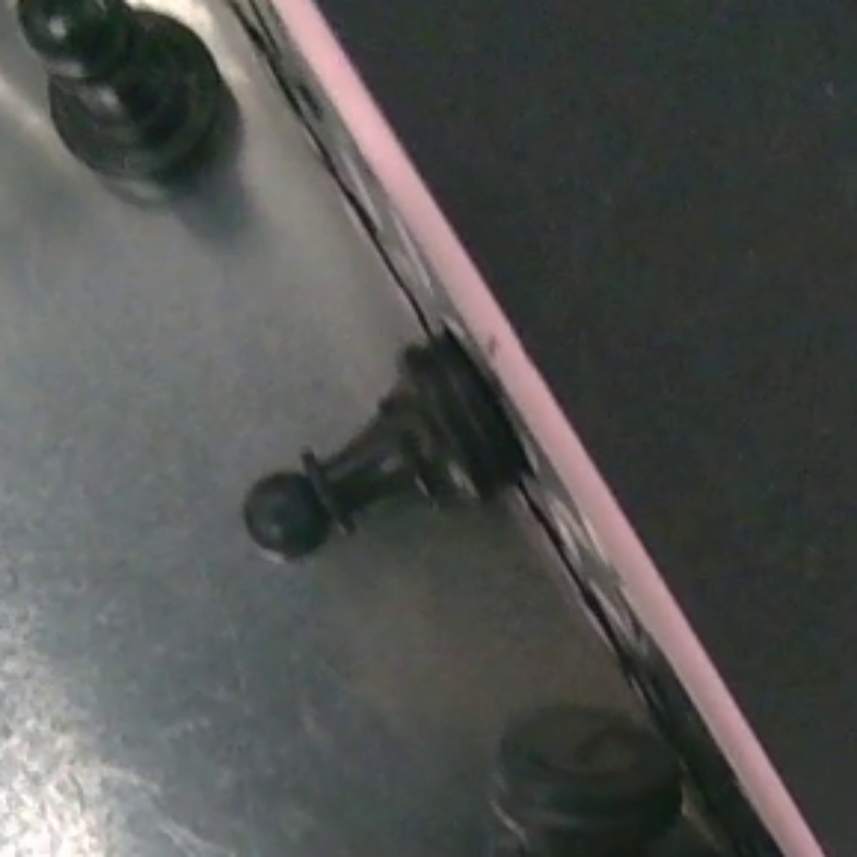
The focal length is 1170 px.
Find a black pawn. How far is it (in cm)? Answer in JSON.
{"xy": [137, 90], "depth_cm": 10.4}
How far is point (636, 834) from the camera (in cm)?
10.8
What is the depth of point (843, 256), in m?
0.118
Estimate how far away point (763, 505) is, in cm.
11.9
